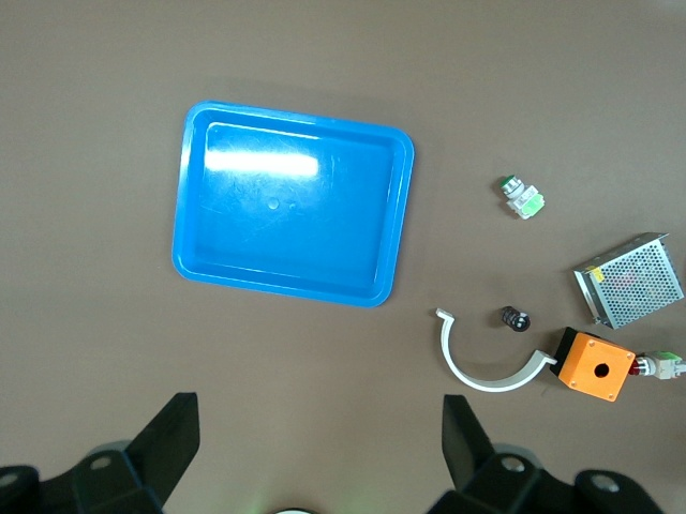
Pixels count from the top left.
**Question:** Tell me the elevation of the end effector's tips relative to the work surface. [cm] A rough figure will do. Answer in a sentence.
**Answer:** The tips are 48 cm up.

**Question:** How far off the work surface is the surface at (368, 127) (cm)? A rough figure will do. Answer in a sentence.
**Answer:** It's 3 cm up.

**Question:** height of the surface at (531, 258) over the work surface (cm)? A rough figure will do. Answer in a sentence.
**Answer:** Its height is 0 cm.

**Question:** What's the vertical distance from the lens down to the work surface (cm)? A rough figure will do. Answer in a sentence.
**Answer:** It's 63 cm up.

